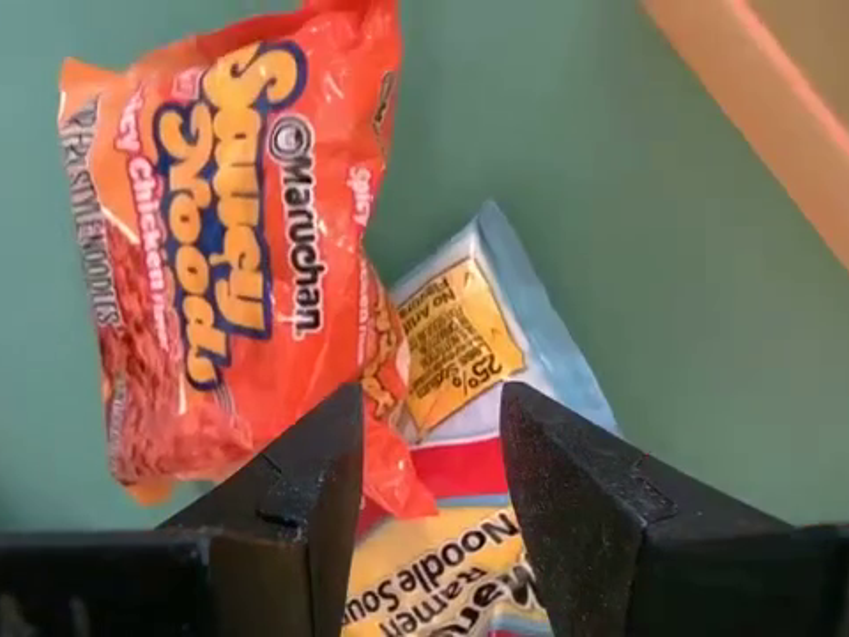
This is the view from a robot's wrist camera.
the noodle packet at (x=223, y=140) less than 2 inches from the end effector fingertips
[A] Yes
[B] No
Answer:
B
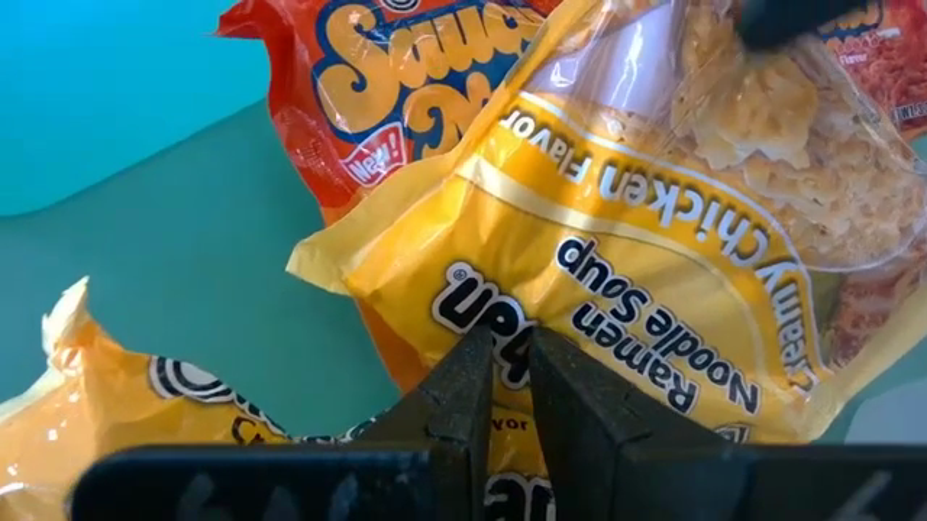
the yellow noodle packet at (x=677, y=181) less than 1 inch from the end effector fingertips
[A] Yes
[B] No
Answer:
B
